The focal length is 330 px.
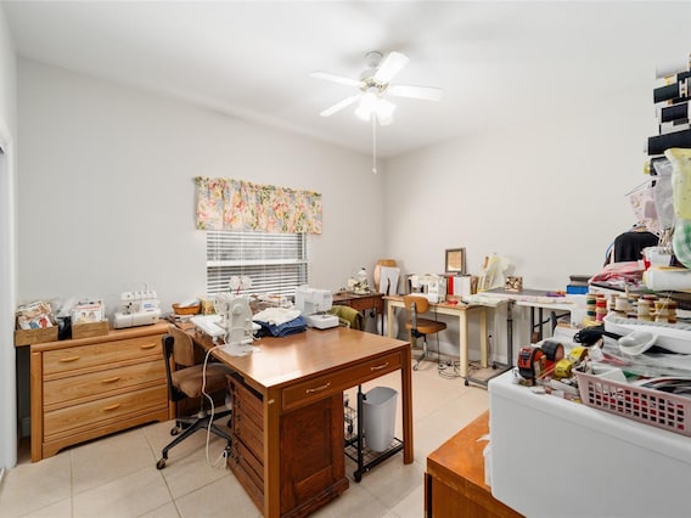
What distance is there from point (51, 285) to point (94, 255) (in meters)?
0.35

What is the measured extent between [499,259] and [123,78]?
412 centimetres

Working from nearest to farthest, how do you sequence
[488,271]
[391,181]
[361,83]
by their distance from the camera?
[361,83] → [488,271] → [391,181]

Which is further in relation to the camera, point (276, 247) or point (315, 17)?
point (276, 247)

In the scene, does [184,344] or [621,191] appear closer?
[184,344]

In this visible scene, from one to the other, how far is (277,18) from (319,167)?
2.26m

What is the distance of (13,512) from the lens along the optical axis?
176cm

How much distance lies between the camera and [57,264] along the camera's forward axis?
265cm

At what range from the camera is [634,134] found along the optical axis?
9.64ft

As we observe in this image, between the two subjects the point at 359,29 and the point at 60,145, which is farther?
the point at 60,145

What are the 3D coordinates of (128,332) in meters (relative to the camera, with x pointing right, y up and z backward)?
(-1.67, -0.57, -2.56)

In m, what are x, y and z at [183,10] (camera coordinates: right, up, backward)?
(-1.00, 1.53, -2.03)

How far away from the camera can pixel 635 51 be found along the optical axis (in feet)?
7.77

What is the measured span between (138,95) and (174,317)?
206cm

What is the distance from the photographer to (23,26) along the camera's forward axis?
2.20m

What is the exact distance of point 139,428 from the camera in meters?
2.58

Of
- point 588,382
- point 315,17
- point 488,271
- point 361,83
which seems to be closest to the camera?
point 588,382

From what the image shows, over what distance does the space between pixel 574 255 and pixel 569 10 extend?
2230 mm

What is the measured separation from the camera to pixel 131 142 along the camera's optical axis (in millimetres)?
2989

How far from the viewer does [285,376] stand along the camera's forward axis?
1.58 meters

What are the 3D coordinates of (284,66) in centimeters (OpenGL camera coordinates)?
(-48, 153, -261)

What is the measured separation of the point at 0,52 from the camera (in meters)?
1.98

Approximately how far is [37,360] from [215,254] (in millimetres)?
1631
